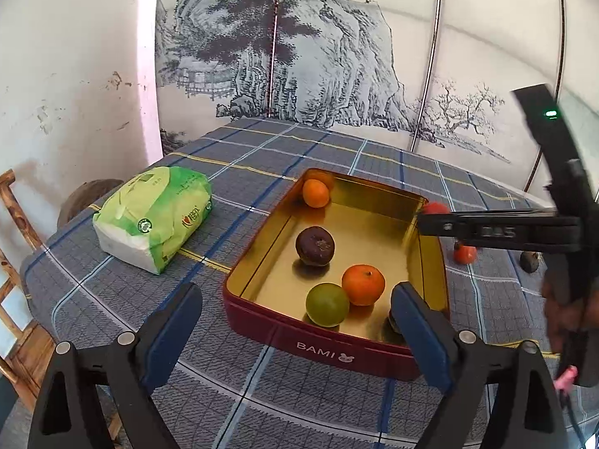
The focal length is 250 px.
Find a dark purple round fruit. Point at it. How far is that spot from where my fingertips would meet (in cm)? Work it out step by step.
Where the fingertips would meet: pixel (296, 280), depth ~ 13.1 cm
Dark purple round fruit: pixel (315, 246), depth ~ 25.3 cm
Forward = object depth - fingertip depth = 25.3 - 13.1 = 12.2 cm
Right of the fingertips ~ 1.9 cm
Down from the fingertips ~ -0.3 cm
Total distance = sqrt(forward**2 + right**2 + down**2) = sqrt(12.2**2 + 1.9**2 + (-0.3)**2) = 12.4 cm
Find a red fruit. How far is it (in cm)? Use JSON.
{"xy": [464, 255], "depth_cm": 27.3}
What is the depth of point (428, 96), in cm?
65.9
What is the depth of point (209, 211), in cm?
31.8
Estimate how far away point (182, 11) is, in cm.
61.9
